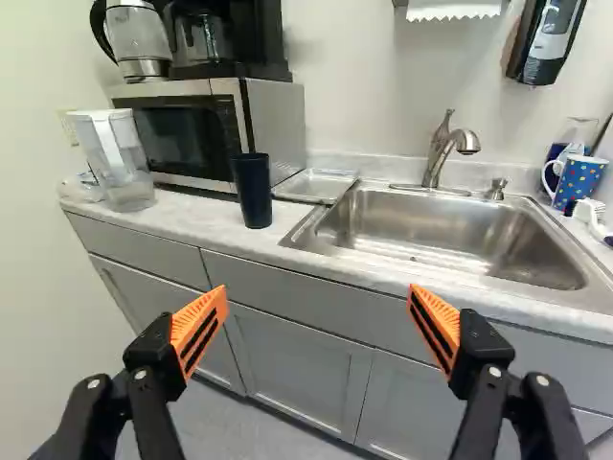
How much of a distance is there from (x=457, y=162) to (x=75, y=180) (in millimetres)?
1326

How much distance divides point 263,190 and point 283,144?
1.027 ft

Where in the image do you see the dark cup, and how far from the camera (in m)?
(254, 190), 0.515 m

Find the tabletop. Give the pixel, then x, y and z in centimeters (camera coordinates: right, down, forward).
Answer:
[215,227], at (-25.5, -3.3, 57.9)

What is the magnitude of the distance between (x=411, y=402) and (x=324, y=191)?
2.145 ft

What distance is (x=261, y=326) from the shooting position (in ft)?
2.127

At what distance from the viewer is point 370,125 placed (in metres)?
0.856

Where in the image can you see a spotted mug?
(579, 181)

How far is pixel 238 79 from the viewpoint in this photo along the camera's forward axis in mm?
523

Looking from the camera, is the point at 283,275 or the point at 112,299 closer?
the point at 283,275

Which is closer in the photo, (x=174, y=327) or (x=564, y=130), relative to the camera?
(x=174, y=327)

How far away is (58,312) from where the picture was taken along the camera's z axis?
0.784m

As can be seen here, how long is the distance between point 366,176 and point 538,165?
0.561 metres

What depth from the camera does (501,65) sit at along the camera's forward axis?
65.7 cm

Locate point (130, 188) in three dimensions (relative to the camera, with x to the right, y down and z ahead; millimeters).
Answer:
(-514, -145, 624)

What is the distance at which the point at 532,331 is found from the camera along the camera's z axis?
36.0 centimetres

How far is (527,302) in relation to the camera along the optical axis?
1.173 feet

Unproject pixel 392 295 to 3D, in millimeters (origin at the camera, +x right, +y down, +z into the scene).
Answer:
(142, 103, 426)

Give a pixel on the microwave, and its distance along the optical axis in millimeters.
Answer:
(202, 134), 638 millimeters

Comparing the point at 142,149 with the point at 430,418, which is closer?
the point at 430,418

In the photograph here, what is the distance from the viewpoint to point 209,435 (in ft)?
2.989

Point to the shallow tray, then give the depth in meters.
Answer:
(316, 187), 0.821 meters

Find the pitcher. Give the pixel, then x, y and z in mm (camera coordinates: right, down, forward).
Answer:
(120, 163), at (-469, -185, 536)
